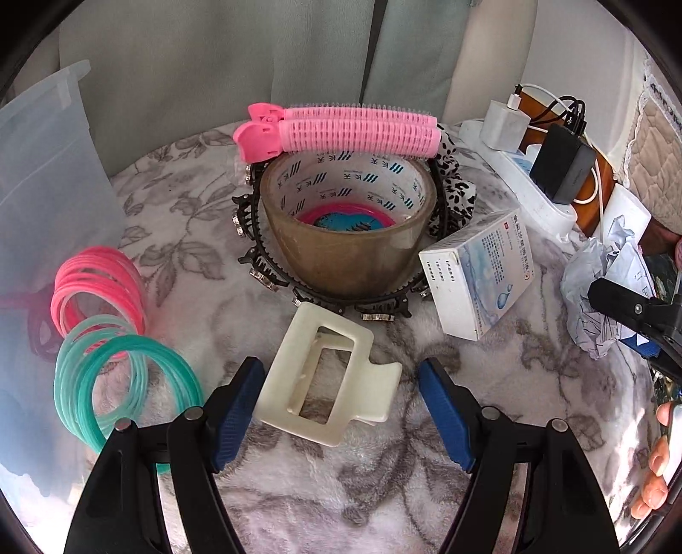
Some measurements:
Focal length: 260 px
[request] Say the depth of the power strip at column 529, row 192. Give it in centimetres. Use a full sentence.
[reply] Measured from the camera, the power strip at column 529, row 192 is 18.7 cm away.
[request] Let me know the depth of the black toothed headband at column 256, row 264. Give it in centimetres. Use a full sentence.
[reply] The picture puts the black toothed headband at column 256, row 264 at a depth of 12.7 cm.
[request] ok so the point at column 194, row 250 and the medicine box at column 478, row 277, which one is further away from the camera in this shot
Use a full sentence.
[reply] Of the two, the point at column 194, row 250 and the medicine box at column 478, row 277, the farther is the point at column 194, row 250.
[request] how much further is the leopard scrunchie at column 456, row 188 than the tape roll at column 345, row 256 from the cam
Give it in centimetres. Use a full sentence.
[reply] The depth of the leopard scrunchie at column 456, row 188 exceeds that of the tape roll at column 345, row 256 by 6.2 cm.
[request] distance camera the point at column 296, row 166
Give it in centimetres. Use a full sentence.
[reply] The depth at the point at column 296, row 166 is 13.5 cm.
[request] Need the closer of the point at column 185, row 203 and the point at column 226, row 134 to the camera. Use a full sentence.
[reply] Depth-wise, of the point at column 185, row 203 and the point at column 226, row 134, the nearer is the point at column 185, row 203.
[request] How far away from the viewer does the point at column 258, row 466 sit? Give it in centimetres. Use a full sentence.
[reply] The point at column 258, row 466 sits 9.3 cm from the camera.
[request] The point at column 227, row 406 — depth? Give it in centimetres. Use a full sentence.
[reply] The distance between the lens and the point at column 227, row 406 is 7.5 cm.
